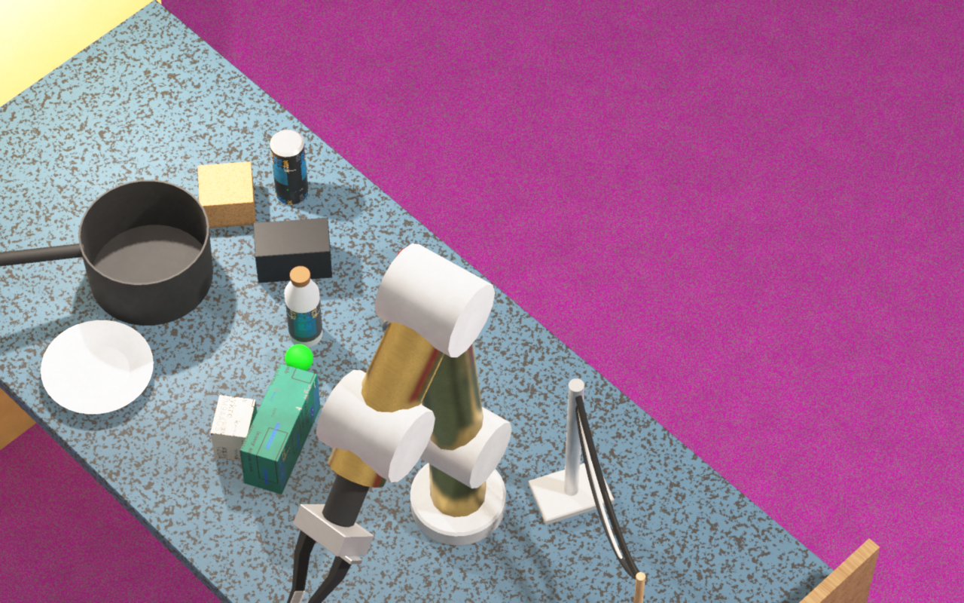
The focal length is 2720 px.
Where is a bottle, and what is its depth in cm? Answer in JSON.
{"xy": [303, 308], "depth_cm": 409.9}
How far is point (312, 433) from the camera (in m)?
4.098
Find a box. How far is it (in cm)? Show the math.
Position in the image: (280, 429)
Endpoints: (254, 486), (305, 371)
Span in the image = sqrt((305 - 254)**2 + (486 - 371)**2) = 126 px
Actual span ~ 18.6 cm
Distance = focal length * actual span / span in the image = 2720 * 18.6 / 126 = 401.5 cm
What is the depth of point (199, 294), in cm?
421.5
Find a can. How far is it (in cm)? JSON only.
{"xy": [289, 166], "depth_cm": 425.5}
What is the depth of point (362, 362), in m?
4.170
